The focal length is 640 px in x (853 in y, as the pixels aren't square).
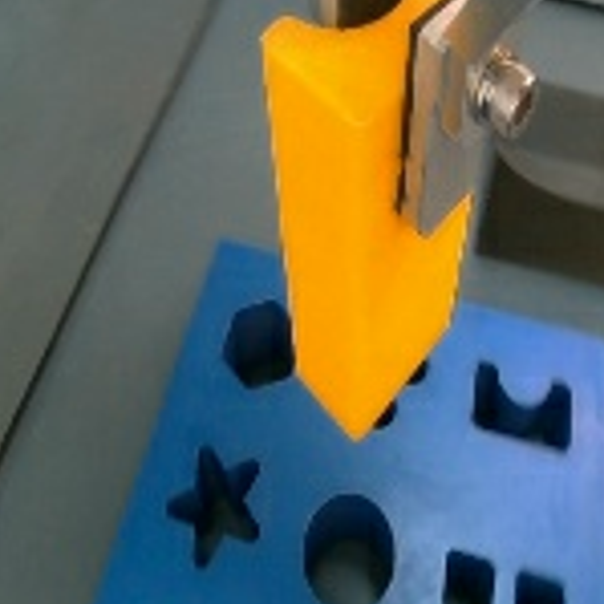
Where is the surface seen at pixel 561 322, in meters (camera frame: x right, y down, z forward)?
(0.168, 0.010, 0.399)

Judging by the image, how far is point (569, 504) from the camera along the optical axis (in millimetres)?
297

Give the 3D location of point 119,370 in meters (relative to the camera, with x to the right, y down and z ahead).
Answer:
(-0.110, 0.031, 0.398)

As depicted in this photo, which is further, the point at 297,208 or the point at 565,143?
the point at 565,143

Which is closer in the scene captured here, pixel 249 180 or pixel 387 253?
pixel 387 253

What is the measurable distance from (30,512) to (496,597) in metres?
0.250

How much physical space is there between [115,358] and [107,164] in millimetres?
110

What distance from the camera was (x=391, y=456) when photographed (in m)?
0.313

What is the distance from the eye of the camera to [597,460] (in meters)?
0.306

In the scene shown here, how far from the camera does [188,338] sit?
348 mm

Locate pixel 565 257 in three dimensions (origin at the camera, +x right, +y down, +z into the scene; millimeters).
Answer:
(173, -22, 402)

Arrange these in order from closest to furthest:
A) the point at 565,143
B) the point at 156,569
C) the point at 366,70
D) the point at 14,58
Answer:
1. the point at 366,70
2. the point at 156,569
3. the point at 14,58
4. the point at 565,143

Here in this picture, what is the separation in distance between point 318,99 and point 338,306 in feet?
0.153

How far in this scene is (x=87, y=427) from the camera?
383 millimetres

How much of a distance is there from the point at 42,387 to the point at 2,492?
0.167 feet

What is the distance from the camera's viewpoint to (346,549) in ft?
1.118

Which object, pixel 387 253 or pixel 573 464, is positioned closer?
pixel 387 253

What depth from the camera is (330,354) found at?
177 millimetres

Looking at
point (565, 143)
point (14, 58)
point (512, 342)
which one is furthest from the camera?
point (565, 143)

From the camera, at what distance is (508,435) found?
344mm

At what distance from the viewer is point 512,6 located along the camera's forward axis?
0.105 meters

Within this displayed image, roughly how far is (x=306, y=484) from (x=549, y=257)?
8.19 inches
